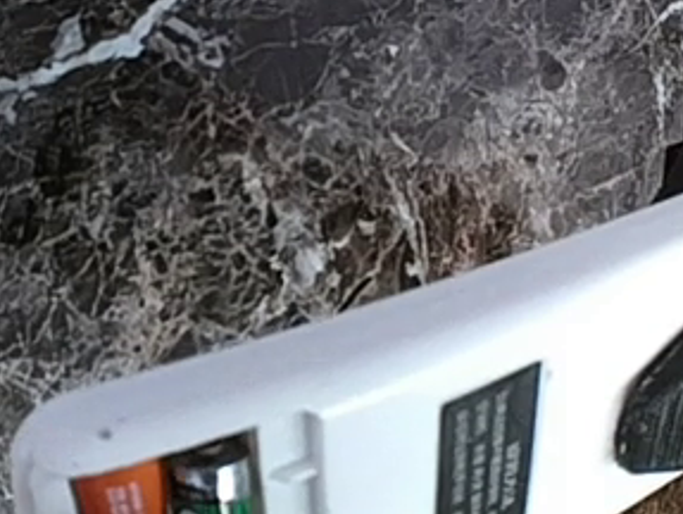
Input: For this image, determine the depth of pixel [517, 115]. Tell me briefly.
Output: Depth: 11.7 inches.
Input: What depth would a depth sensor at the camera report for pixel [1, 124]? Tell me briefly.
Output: 7.7 inches or so.
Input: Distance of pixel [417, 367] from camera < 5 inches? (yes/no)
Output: yes
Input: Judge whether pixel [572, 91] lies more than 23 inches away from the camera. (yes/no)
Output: no
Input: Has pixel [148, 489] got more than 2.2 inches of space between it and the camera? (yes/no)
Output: yes
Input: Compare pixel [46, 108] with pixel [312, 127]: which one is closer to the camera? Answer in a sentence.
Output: That would be pixel [46, 108].
